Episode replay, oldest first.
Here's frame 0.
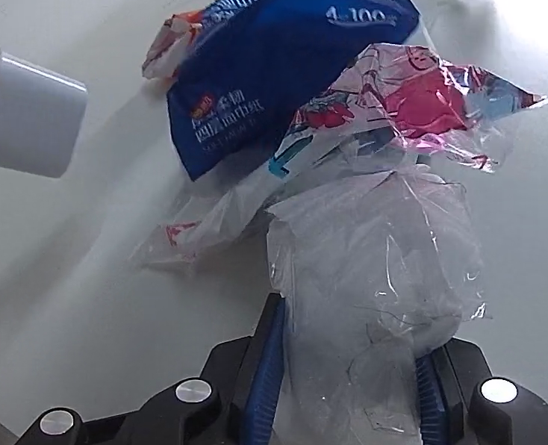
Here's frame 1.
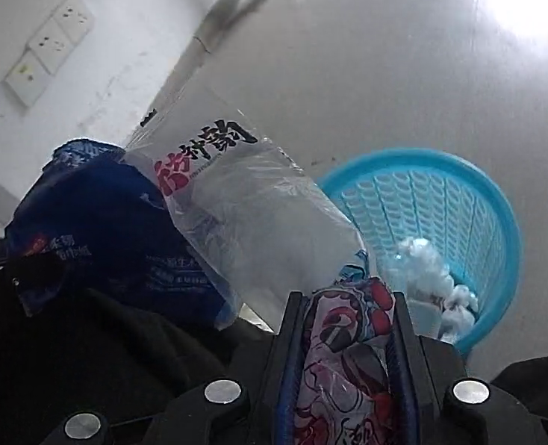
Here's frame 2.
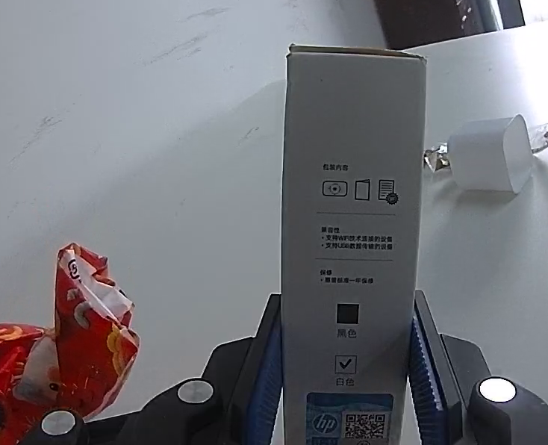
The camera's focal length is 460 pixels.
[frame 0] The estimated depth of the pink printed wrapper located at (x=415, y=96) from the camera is 5.5 inches.
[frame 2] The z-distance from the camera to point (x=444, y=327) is 10.6 inches.
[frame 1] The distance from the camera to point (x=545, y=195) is 27.3 inches.
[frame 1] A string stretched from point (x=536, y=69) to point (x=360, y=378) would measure 37.9 inches.
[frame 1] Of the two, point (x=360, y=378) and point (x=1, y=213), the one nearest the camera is point (x=360, y=378).
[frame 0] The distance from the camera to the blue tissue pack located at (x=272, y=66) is 8.8 inches.
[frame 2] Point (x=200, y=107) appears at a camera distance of 46.2 inches.
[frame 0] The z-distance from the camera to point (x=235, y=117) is 9.9 inches.
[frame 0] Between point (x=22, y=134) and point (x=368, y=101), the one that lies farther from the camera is point (x=22, y=134).
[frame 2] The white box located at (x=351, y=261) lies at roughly 3.9 inches from the camera.
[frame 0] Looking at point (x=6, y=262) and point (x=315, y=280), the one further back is point (x=6, y=262).
